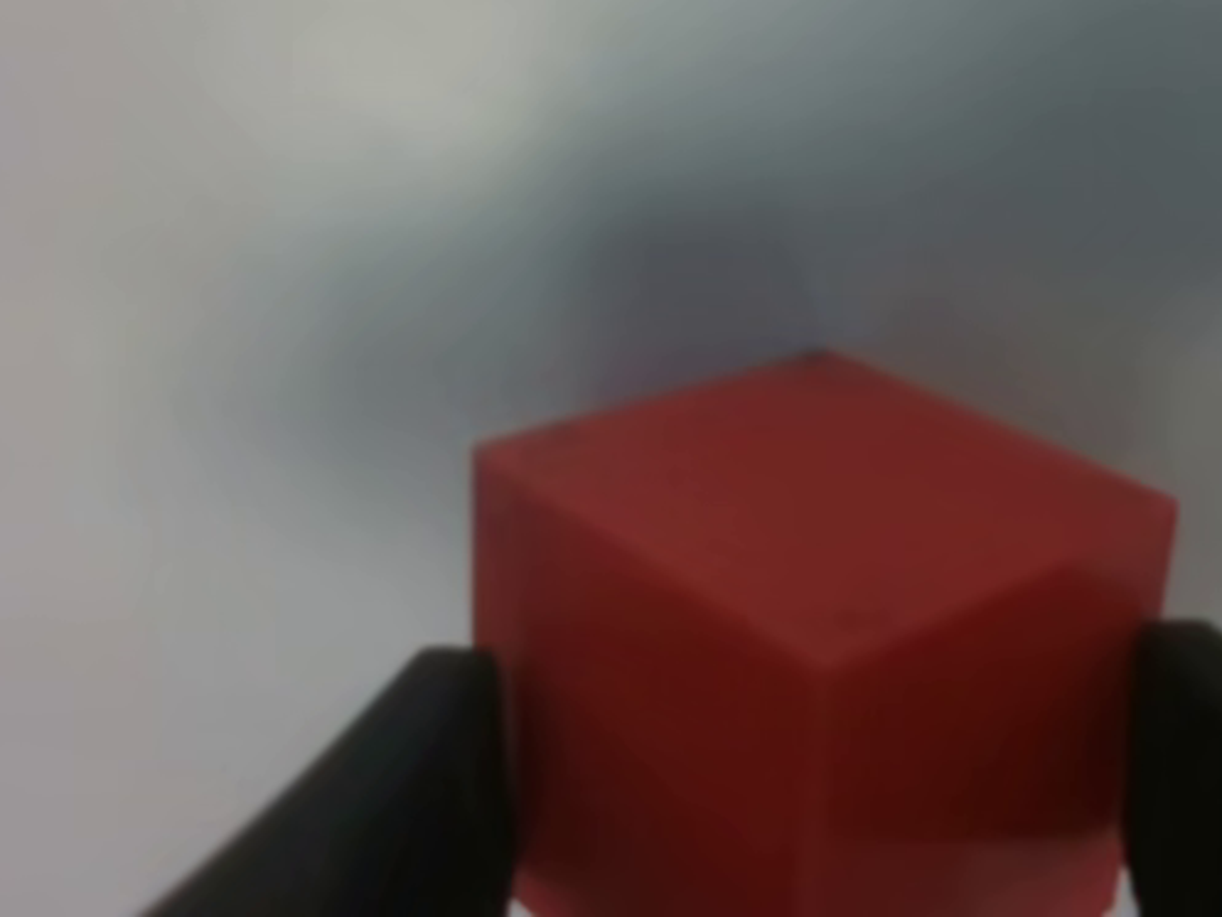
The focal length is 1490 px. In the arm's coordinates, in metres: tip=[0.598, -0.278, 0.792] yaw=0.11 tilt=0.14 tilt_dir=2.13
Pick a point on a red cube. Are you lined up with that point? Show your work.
Red cube: pixel (797, 576)
Going straight down, the gripper lands at: (783, 702)
Gap right in the picture ≈ 0.002 m
Gap up in the picture ≈ 0.015 m
Picture right, in the arm's axes = (cos(yaw), sin(yaw)) = (cos(0.11), sin(0.11)) = (0.994, 0.110)
Picture up, in the arm's axes = (-sin(yaw), cos(yaw)) = (-0.110, 0.994)
Move = gap right × picture right + gap up × picture up = 0.002 × (0.994, 0.110) + 0.015 × (-0.110, 0.994) = (0.000, 0.015) m
Goal = tip + move = (0.598, -0.278) + (0.000, 0.015) = (0.598, -0.263) m
Distance to move = √(0.000² + 0.015²) = 0.015 m
Lined up (within 0.02 m)? 0.015 < 0.02, so yes
